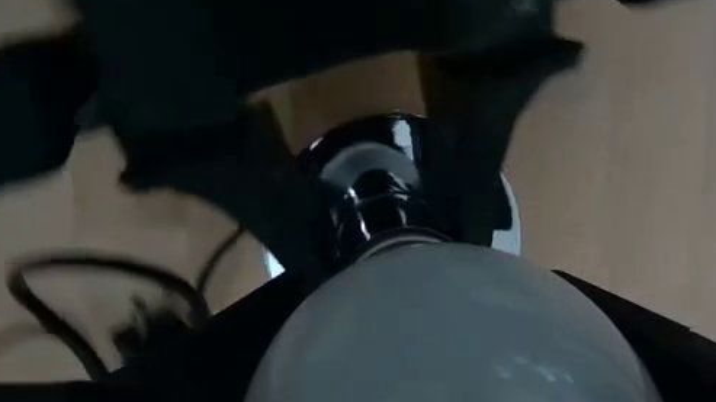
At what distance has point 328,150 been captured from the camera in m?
0.16

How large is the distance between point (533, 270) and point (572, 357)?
1.4 cm

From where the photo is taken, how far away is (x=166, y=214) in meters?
0.19

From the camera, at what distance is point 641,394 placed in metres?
0.06

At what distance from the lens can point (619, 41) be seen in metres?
0.18

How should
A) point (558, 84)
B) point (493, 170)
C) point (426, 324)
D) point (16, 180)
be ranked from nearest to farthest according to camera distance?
point (426, 324), point (16, 180), point (493, 170), point (558, 84)

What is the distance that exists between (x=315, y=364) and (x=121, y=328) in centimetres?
16.7

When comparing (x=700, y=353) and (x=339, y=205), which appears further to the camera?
(x=339, y=205)

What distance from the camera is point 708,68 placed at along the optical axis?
0.593ft

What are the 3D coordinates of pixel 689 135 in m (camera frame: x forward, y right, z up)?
(0.185, 0.135, 0.027)

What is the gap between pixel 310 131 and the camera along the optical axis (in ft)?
0.60

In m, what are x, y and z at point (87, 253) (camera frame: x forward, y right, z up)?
(0.192, -0.107, -0.021)

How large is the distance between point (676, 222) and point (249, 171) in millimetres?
179

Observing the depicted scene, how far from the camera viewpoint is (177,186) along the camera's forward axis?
10.4 centimetres

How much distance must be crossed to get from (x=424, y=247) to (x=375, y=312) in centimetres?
1.4

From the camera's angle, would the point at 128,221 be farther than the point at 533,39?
Yes

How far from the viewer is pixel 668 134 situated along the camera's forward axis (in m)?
0.18

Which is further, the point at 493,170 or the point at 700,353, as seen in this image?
the point at 493,170

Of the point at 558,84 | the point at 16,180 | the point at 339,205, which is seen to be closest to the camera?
the point at 16,180

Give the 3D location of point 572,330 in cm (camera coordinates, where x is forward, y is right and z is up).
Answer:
(6.0, 2.8, -1.7)

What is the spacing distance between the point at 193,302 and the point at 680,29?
0.22 metres

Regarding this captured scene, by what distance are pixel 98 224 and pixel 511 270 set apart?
6.93 inches

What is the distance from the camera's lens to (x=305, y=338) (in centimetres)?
6.5
